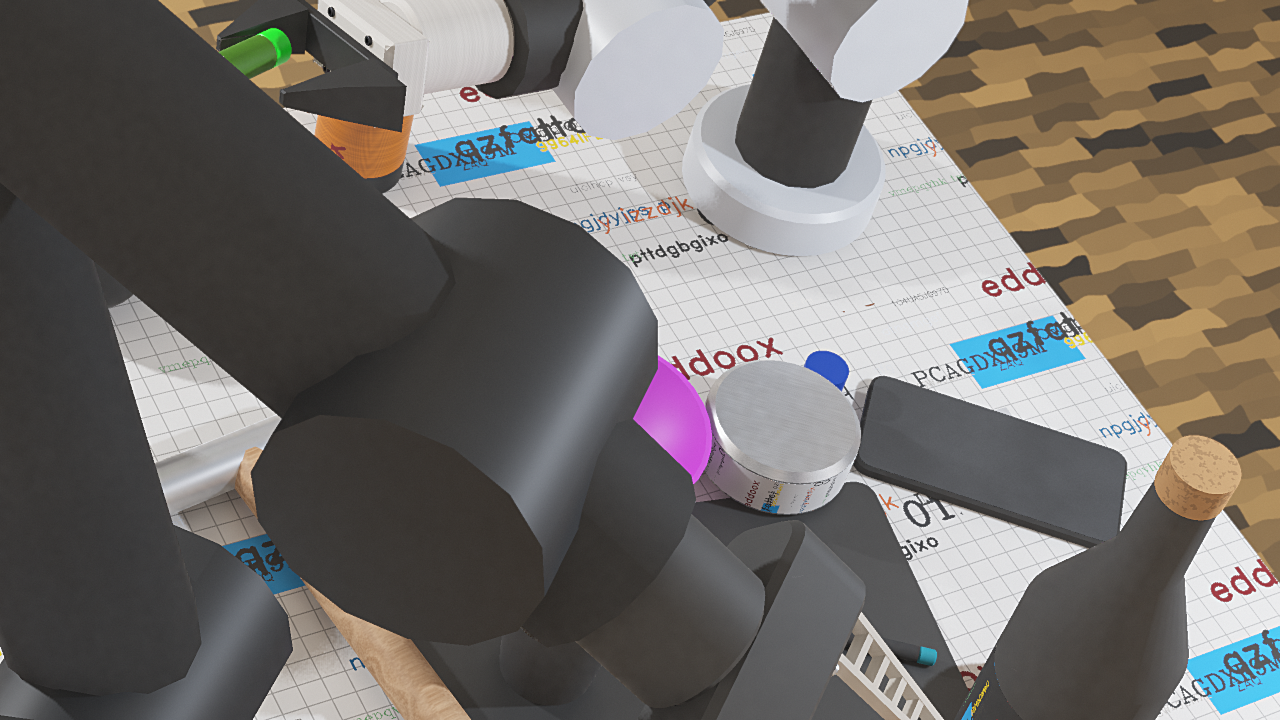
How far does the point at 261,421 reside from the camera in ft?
4.210

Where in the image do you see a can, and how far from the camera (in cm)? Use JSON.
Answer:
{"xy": [780, 437], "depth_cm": 133.7}

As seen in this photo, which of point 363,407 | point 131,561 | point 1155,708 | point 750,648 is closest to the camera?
point 363,407

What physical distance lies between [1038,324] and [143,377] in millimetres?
521

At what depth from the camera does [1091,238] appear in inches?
106.64

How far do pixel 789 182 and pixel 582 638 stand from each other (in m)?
0.697

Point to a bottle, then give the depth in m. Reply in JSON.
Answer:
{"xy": [1111, 608], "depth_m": 1.057}

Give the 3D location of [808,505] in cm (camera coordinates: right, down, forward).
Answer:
(8.9, 7.7, 134.3)

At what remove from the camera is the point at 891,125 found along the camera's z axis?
5.187 feet

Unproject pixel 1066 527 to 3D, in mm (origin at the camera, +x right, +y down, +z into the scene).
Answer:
(231, 91, 1379)

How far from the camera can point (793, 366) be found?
137.3 cm

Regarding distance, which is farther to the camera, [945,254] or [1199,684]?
[945,254]

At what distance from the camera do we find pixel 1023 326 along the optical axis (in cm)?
148.8

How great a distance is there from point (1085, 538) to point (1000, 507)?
4.9 cm

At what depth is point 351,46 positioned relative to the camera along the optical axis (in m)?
1.210

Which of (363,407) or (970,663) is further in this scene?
(970,663)

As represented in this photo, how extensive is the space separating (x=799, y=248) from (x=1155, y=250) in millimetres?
1326

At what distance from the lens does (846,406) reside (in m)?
1.362

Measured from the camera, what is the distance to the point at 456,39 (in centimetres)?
123.2
